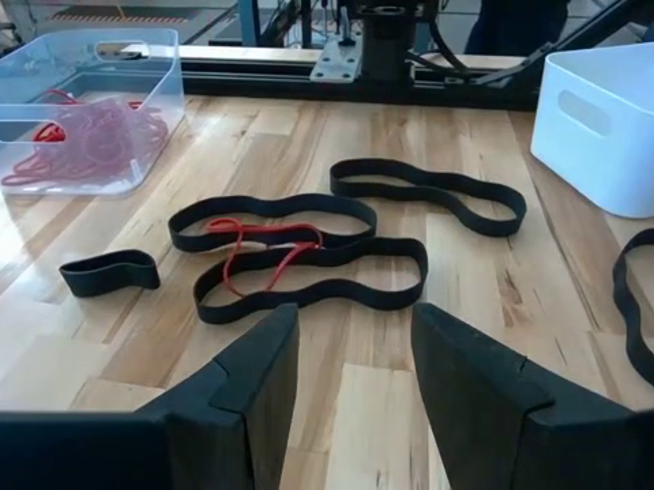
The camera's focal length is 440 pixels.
> What depth would a depth sensor at the camera report for pixel x=126, y=291 in m?
0.275 m
> Is the gap between the camera and pixel x=213, y=166 smaller than 0.22 m?
no
> What's the range from the camera to pixel x=279, y=387 in m?
0.077 m
> Could you estimate how far pixel x=165, y=355 is from the camera in m?
0.239 m
